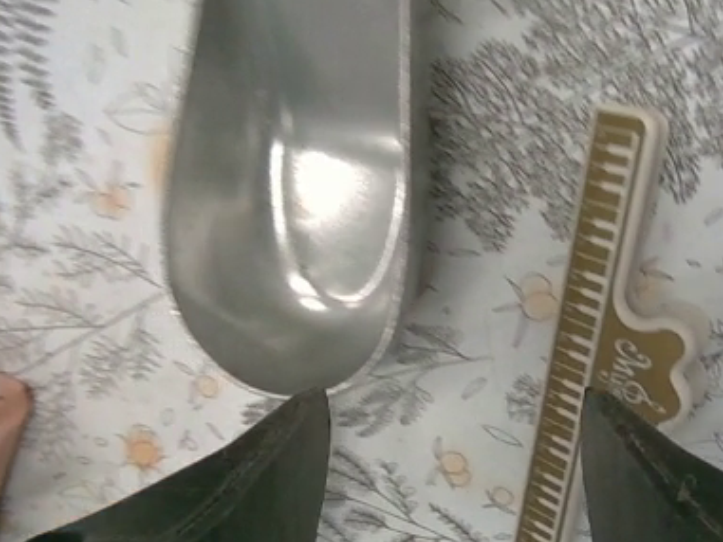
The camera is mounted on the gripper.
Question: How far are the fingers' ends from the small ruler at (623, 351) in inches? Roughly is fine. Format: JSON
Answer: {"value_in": 3}

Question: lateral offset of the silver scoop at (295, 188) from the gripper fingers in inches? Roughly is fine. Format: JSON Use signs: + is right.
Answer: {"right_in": -2}

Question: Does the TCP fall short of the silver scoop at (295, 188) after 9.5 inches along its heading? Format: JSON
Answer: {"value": false}

